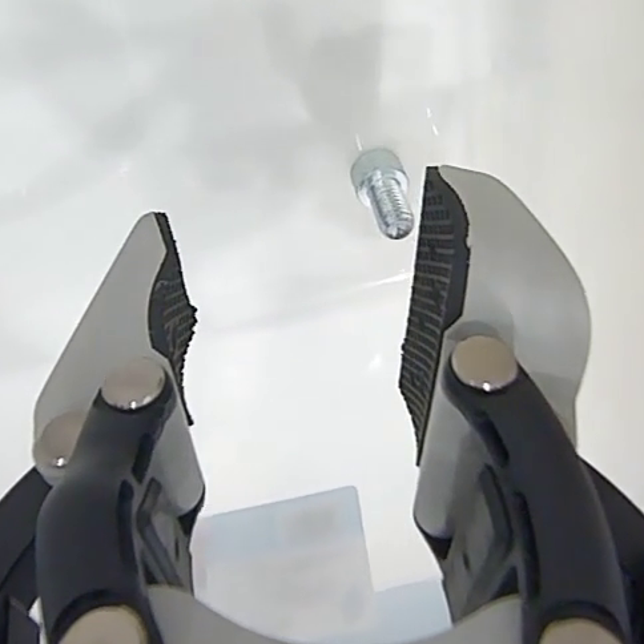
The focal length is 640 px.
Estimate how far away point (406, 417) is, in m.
0.238
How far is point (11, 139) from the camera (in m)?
0.132
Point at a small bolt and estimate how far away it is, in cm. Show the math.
Position in the image: (379, 178)
Edge pixels: (366, 152), (407, 236)
Size in the image = sqrt((407 - 366)^2 + (236 - 152)^2) = 93 px
Actual size ≈ 2.3 cm
Depth = focal length * actual size / size in the image = 640 * 2.3 / 93 = 15.8 cm
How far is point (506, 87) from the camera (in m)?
0.141
